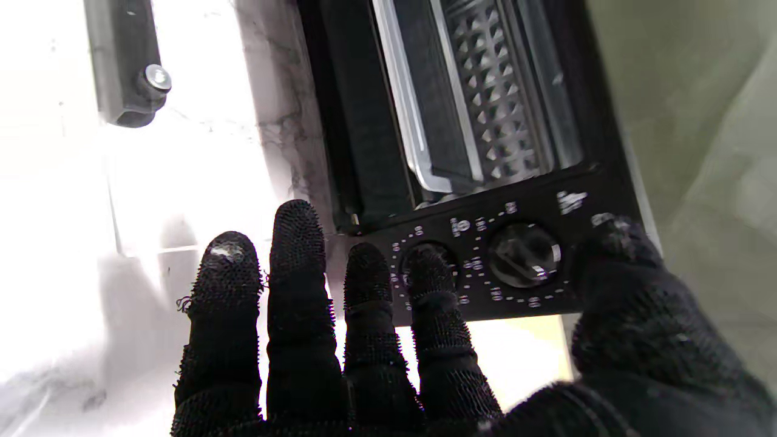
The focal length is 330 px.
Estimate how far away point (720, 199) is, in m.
0.41
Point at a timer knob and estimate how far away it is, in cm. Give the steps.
Location: (524, 250)
Endpoints: (524, 223), (524, 287)
Apparent size = 287 − 223 = 64 px
True size ≈ 3.5 cm
Depth = focal length × true size / apparent size = 330 × 3.5 / 64 = 18.0 cm
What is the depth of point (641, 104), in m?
0.47
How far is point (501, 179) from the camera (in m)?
0.36
